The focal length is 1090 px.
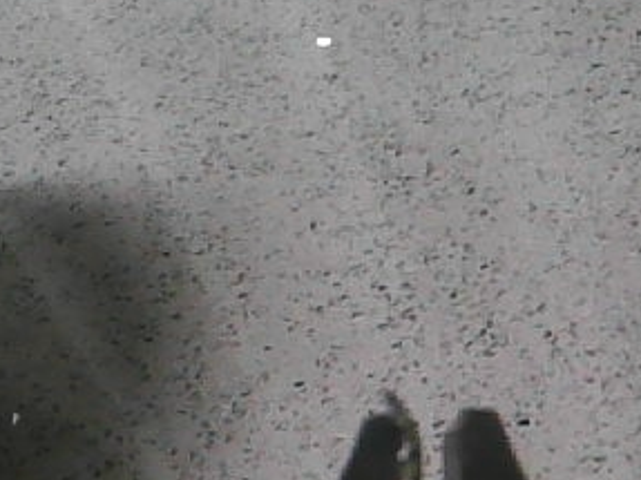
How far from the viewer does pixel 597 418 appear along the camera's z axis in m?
0.249

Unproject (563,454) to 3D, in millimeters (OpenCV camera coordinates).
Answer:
(55, 48, 245)

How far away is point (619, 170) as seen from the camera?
0.994 ft

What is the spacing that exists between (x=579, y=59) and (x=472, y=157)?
5.4 cm

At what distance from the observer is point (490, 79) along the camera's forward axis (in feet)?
1.143

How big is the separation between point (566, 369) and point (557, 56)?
0.415 ft

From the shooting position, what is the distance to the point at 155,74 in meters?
0.403

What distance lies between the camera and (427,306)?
11.33 inches

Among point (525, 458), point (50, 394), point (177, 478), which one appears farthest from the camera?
point (50, 394)

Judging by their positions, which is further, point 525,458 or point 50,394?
point 50,394

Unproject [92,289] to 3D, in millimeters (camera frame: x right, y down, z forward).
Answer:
(-66, 14, 329)

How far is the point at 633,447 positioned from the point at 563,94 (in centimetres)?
13.0

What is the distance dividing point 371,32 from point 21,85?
0.444ft

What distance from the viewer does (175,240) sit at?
33.4 cm

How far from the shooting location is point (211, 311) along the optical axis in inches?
12.14

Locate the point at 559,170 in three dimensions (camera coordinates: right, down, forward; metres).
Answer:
(0.069, -0.020, 0.310)

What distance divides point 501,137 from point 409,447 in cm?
23.5

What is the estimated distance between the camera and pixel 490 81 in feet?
1.140

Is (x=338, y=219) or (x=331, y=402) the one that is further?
(x=338, y=219)

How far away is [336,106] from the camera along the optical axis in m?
0.361

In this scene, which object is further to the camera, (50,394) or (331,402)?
(50,394)

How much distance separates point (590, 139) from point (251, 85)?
12.5cm

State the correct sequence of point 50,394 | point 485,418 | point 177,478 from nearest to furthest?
point 485,418
point 177,478
point 50,394
